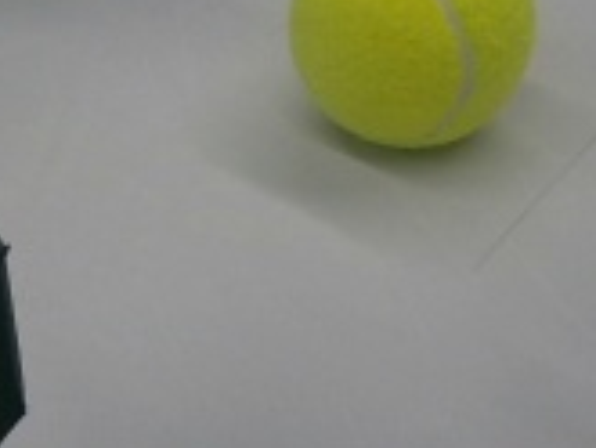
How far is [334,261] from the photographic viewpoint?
191 millimetres

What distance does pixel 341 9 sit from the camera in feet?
0.622

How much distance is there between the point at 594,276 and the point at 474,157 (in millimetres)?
53

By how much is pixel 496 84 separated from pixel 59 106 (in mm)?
133

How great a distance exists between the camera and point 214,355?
6.67 inches

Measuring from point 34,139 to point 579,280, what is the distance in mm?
157

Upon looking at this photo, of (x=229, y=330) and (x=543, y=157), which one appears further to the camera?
(x=543, y=157)

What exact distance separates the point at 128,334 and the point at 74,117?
9.3cm

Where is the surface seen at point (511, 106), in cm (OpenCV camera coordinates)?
(6.7, -3.7, 24.3)

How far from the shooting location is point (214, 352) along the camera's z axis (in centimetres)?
17.0

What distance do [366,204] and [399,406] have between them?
66 millimetres

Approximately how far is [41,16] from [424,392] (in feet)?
0.695

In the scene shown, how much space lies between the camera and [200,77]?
10.23 inches

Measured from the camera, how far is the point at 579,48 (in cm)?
27.1

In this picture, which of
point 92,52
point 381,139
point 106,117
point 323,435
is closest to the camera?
point 323,435

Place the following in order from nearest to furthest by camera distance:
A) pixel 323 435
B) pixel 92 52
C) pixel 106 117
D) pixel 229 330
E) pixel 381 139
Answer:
pixel 323 435
pixel 229 330
pixel 381 139
pixel 106 117
pixel 92 52

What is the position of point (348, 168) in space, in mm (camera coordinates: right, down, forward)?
(14, -16, 220)

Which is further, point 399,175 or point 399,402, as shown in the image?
point 399,175

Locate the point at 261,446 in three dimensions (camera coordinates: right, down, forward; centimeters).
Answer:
(-0.7, 4.3, 15.2)

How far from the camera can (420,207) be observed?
0.676ft

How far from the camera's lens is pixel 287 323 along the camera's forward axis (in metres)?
0.176

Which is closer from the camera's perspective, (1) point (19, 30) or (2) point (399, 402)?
(2) point (399, 402)

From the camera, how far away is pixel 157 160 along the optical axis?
225mm
